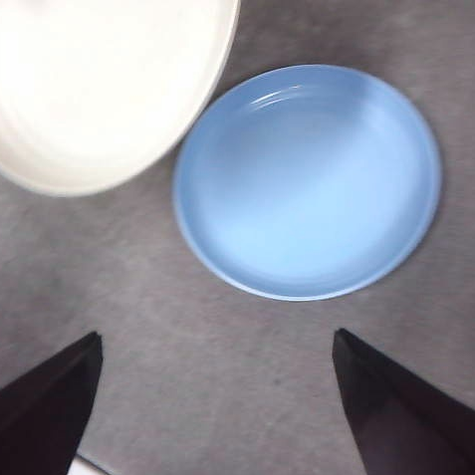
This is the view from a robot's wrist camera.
### Along the approach axis only, how far from the fingertips to the white plate @ (75, 92) in m? No need to be exact. Tell me briefly.
Close to 0.20m.

### Along the approach axis only, how far from the fingertips to the blue plate @ (307, 181) in m? No need to be exact. Tell me briefly.
Close to 0.25m.

### How far laterally do the gripper fingers have to travel to be aligned with the blue plate @ (307, 181) in m? No need to be exact. Tell me briefly.
That's 0.07m right.

### what in-plane offset gets the end effector aligned with the white plate @ (75, 92) in the wrist cam view
[m] No need to be exact. Tell me briefly.
Move 0.09m left and 0.05m up.

